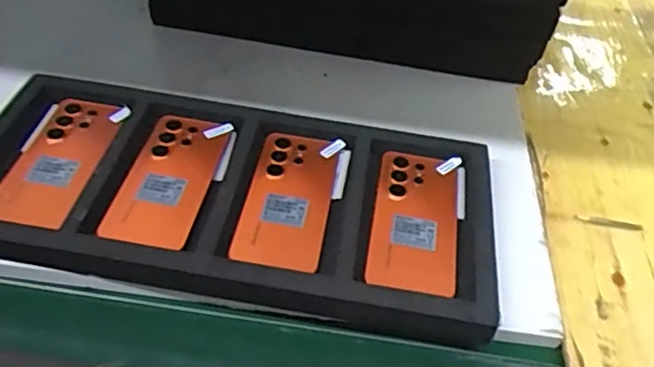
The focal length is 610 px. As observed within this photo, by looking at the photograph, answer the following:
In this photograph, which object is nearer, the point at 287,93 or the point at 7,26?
the point at 287,93

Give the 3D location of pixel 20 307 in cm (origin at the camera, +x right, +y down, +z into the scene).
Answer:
(-25.4, 10.3, 50.8)

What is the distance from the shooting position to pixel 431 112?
718mm

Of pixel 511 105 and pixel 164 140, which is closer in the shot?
pixel 164 140

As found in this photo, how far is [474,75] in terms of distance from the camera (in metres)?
0.78

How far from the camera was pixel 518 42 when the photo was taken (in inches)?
29.07

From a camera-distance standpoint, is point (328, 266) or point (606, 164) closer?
point (328, 266)

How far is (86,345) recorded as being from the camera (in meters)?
0.50

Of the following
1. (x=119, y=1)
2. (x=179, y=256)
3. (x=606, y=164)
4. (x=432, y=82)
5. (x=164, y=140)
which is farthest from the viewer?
(x=119, y=1)

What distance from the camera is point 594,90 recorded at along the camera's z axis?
2.624 feet

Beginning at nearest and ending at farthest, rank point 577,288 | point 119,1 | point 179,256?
point 179,256 → point 577,288 → point 119,1

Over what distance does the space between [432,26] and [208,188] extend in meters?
0.35

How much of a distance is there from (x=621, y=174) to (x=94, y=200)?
547 millimetres

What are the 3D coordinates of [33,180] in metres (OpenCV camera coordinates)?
(-0.274, -0.003, 0.573)

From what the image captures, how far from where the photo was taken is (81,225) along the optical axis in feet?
1.71

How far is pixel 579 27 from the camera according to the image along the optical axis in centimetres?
91.1

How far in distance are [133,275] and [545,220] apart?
0.40m

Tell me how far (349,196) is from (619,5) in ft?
2.12

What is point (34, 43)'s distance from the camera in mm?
791

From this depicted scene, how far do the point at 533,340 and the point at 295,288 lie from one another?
0.21 m

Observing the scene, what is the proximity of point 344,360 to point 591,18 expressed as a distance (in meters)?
0.70

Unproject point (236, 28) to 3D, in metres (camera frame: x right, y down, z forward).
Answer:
(-0.117, -0.200, 0.795)

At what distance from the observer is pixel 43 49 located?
0.79 meters
